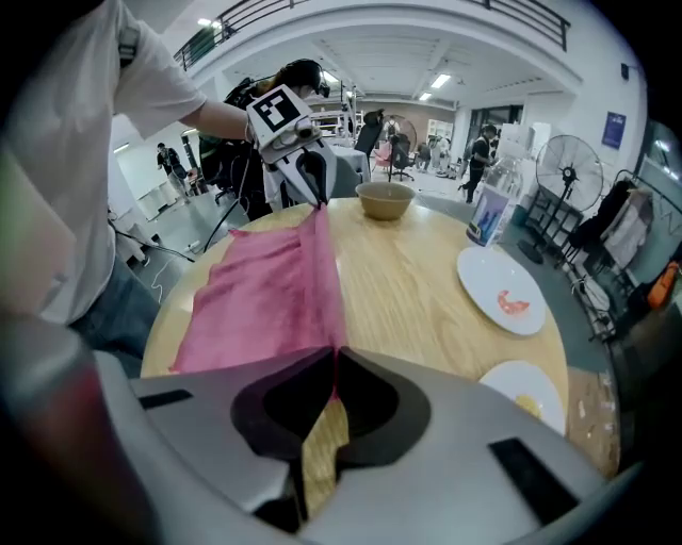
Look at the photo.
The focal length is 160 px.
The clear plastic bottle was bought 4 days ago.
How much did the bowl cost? Can't tell from the photo
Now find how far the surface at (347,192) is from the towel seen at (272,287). 80.3 cm
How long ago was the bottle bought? 4 days ago
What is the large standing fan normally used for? Moving air to cool people
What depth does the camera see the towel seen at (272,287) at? 19.2 cm
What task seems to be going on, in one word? Folding
